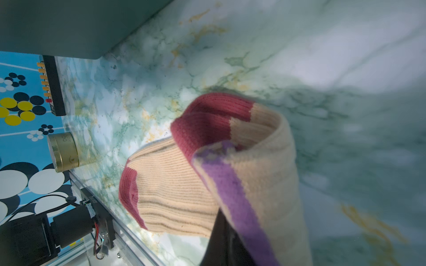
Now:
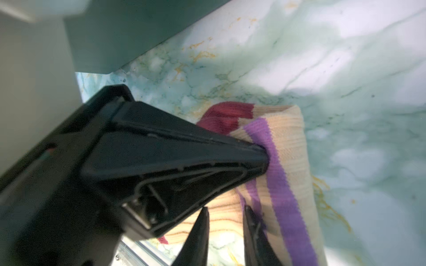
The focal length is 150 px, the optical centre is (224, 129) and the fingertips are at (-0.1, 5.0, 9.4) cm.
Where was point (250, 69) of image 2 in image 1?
[278, 49]
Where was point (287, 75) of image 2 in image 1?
[342, 61]
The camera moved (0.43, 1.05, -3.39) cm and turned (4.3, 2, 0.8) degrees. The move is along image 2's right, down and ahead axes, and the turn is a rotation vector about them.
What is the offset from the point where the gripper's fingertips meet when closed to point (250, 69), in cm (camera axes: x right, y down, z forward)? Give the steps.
Match in image 1: (278, 49)
Lens distortion: small
Corrected for the turn = (278, 49) rotated by (-4.3, -2, -0.8) degrees = (269, 63)
Parallax in x = 269 - 250 = 19 px
Pixels from centre = 269 - 224 = 45 px
Depth = (focal length * move right - pixels from centre * move ahead) / parallax = (150 * 0.43 - 45 * (-3.39)) / 19 = (64.5 - (-152.55)) / 19 = 217.05 / 19 = 11.4 cm
Right of the camera: about 2.0 cm
Down from the camera: about -4.3 cm
From the fingertips = (right, down, depth) - fingertips = (2.0, -4.3, 11.4) - (-0.1, 5.0, 9.4) = (2.1, -9.3, 2.0) cm
If I closed now, would that point be between the fingertips? no
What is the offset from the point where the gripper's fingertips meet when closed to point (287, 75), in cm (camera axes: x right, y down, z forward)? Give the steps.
Match in image 1: (342, 61)
Lens distortion: small
Corrected for the turn = (342, 61) rotated by (-4.3, -2, -0.8) degrees = (330, 74)
Parallax in x = 330 - 287 = 43 px
Pixels from centre = 330 - 224 = 106 px
Depth = (focal length * move right - pixels from centre * move ahead) / parallax = (150 * 0.43 - 106 * (-3.39)) / 43 = (64.5 - (-359.34)) / 43 = 423.84 / 43 = 9.9 cm
Right of the camera: about 4.1 cm
Down from the camera: about -3.3 cm
From the fingertips = (right, down, depth) - fingertips = (4.1, -3.3, 9.9) - (-0.1, 5.0, 9.4) = (4.2, -8.3, 0.5) cm
If I closed now, would that point be between the fingertips? no
